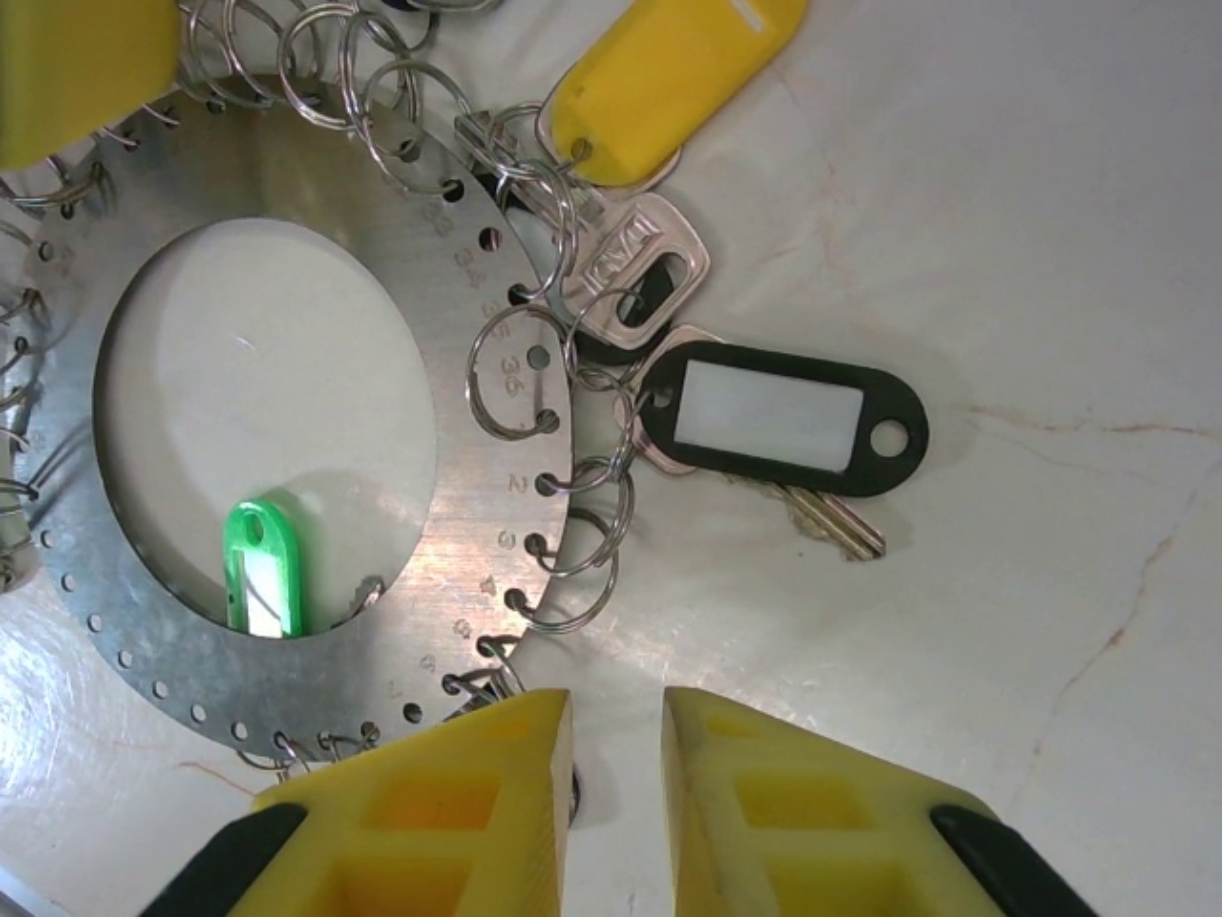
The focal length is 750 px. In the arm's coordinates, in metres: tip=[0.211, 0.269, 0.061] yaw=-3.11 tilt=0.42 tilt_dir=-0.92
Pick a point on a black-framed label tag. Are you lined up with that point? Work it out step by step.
Black-framed label tag: at (783, 419)
Spot straight below the gripper: (680, 608)
Error right in the image ~ 0.017 m
Error up in the image ~ 0.035 m
Image right, in the arm's axes = (cos(yaw), sin(yaw)) = (cos(-3.11), sin(-3.11)) = (-1.000, -0.032)
Image up, in the arm's axes = (-sin(yaw), cos(yaw)) = (0.032, -1.000)
Move = error right * image right + error up * image up = 0.017 * (-1.000, -0.032) + 0.035 * (0.032, -1.000) = (-0.016, -0.036) m
Target = tip + move = (0.211, 0.269) + (-0.016, -0.036) = (0.195, 0.233) m
Length of the move = sqrt((-0.016)**2 + (-0.036)**2) = 0.039 m
Lined up (within 0.02 m)? 0.039 >= 0.02, so no
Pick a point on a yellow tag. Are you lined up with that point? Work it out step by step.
Yellow tag: at (676, 58)
Spot straight below the gripper: (680, 608)
Error right in the image ~ -0.001 m
Error up in the image ~ 0.094 m
Image right, in the arm's axes = (cos(yaw), sin(yaw)) = (cos(-3.11), sin(-3.11)) = (-1.000, -0.032)
Image up, in the arm's axes = (-sin(yaw), cos(yaw)) = (0.032, -1.000)
Move = error right * image right + error up * image up = -0.001 * (-1.000, -0.032) + 0.094 * (0.032, -1.000) = (0.004, -0.094) m
Target = tip + move = (0.211, 0.269) + (0.004, -0.094) = (0.215, 0.175) m
Length of the move = sqrt(0.004**2 + (-0.094)**2) = 0.094 m
Lined up (within 0.02 m)? 0.094 >= 0.02, so no
